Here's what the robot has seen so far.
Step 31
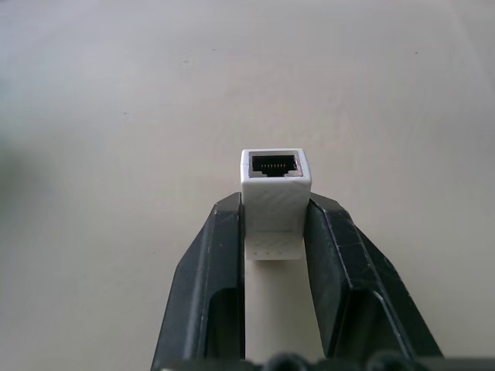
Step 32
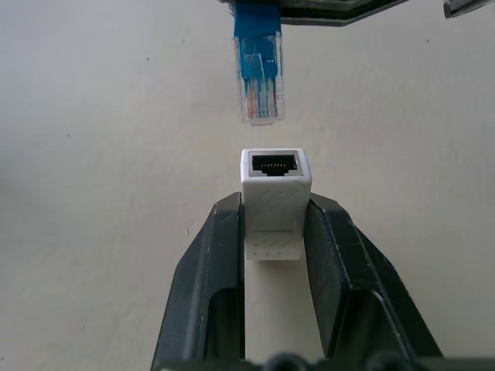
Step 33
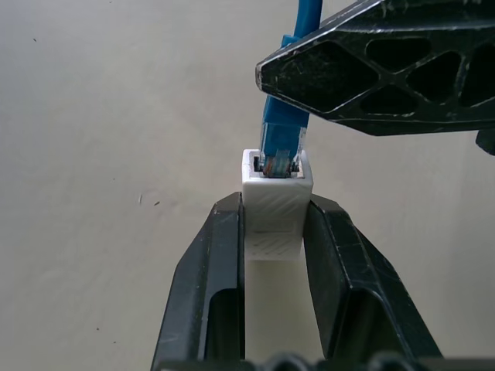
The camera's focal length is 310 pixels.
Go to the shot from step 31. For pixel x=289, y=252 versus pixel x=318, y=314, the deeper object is pixel x=289, y=252.
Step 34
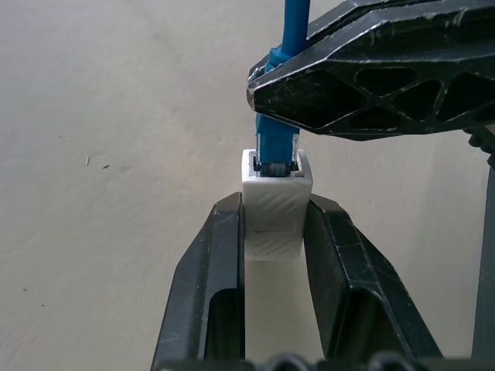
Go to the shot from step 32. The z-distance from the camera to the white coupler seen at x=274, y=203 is 8.8 centimeters.
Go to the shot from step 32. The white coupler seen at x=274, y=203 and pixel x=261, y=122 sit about 2.4 centimeters from each other.
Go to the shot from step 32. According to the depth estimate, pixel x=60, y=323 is 9.2 centimeters from the camera.
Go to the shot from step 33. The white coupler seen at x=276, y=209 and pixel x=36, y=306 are 7.3 centimeters apart.
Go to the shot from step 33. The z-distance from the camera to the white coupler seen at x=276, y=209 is 9.0 centimeters.
